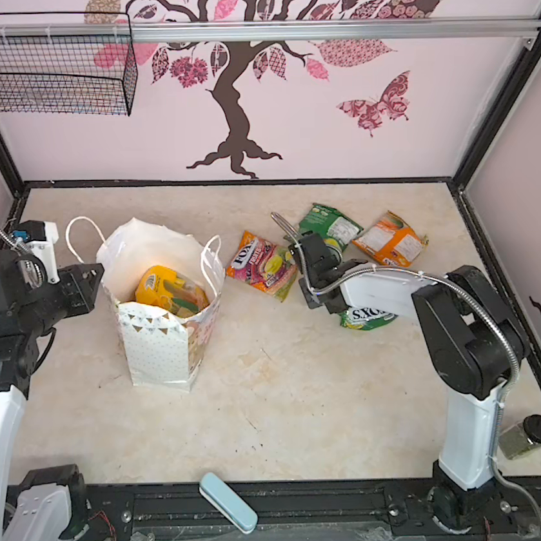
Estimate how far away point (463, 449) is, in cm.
61.7
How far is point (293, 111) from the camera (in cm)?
114.1
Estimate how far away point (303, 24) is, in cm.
95.6
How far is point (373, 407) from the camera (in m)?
0.88
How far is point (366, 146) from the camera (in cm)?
120.8
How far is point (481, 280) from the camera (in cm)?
56.2
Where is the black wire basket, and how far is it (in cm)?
(88, 59), 95.6 cm
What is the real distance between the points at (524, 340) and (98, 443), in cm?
68.6
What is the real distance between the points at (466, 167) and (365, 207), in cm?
29.9
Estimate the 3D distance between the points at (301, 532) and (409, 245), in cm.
62.7
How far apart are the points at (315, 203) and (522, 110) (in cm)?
50.5
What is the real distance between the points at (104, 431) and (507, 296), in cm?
92.1
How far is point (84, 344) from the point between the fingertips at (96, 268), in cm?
27.1
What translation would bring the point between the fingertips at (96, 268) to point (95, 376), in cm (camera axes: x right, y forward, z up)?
-4.4, 15.6, -22.3
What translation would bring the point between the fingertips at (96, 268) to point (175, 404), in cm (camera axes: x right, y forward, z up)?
11.4, 12.4, -26.5
